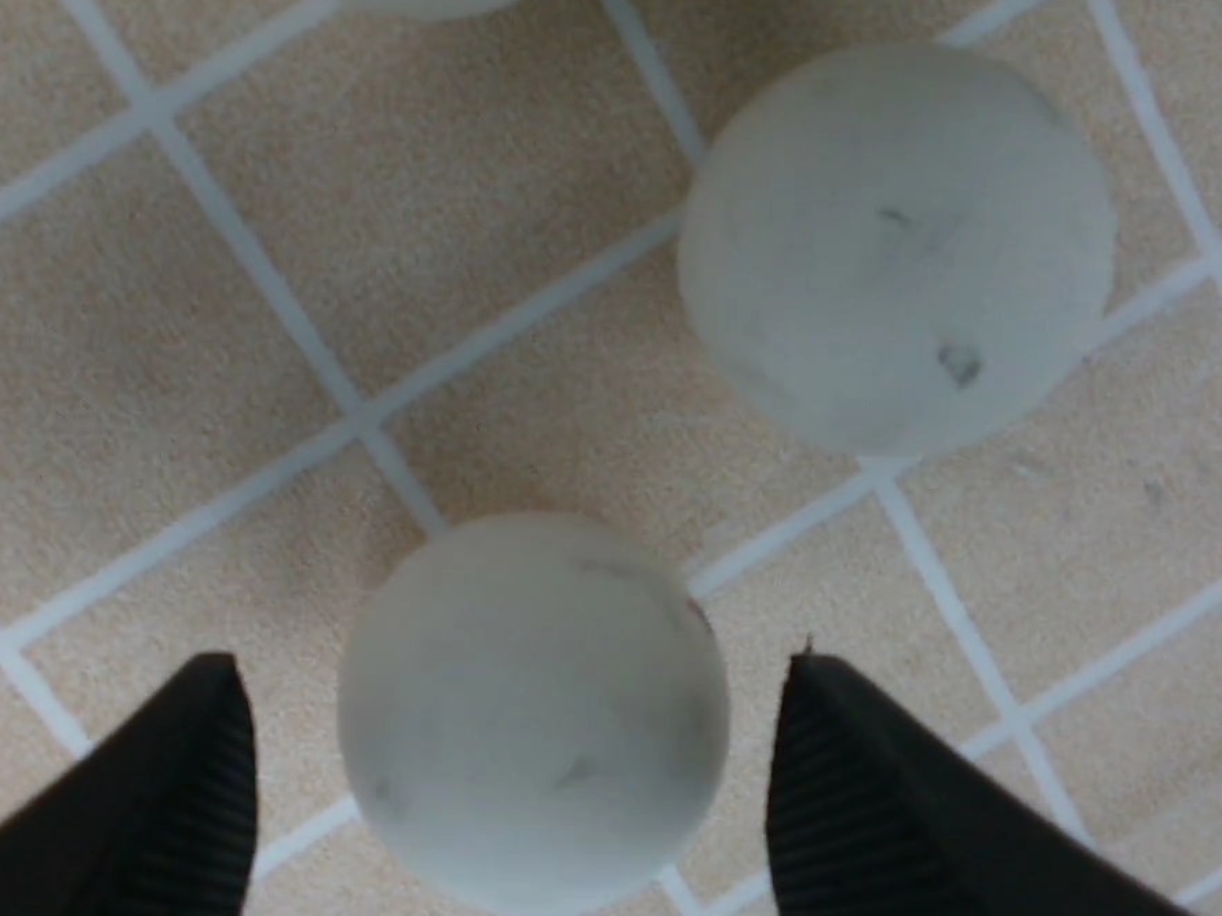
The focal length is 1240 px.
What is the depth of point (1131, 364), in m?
0.15
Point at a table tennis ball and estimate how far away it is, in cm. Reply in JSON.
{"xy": [900, 245], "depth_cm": 10.5}
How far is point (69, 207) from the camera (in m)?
0.13
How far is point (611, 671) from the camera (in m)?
0.11
